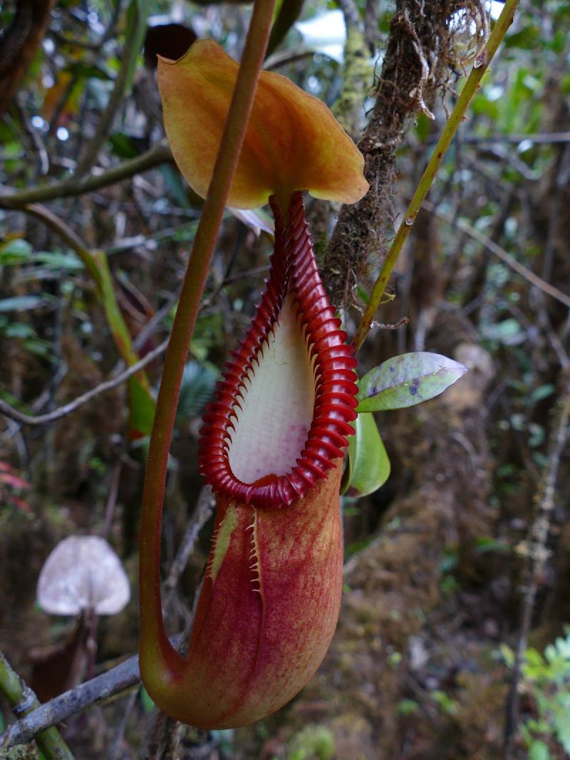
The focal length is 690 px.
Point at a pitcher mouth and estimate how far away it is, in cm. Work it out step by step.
Location: (283, 384)
Opposite edges: (262, 507), (301, 194)
Apparent size = sqrt((301 - 262)**2 + (507 - 194)**2) = 315 px
Actual size ~ 11.6 cm
Depth = focal length * actual size / apparent size = 690 * 11.6 / 315 = 25.4 cm
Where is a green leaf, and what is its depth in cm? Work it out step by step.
Location: (407, 381)
Opposite edges: (358, 397), (462, 364)
Apparent size = sqrt((462 - 358)**2 + (397 - 364)**2) = 109 px
Actual size ~ 3.8 cm
Depth = focal length * actual size / apparent size = 690 * 3.8 / 109 = 24.1 cm
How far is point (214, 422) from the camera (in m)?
0.250
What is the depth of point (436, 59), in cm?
24.6
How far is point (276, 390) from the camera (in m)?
0.270
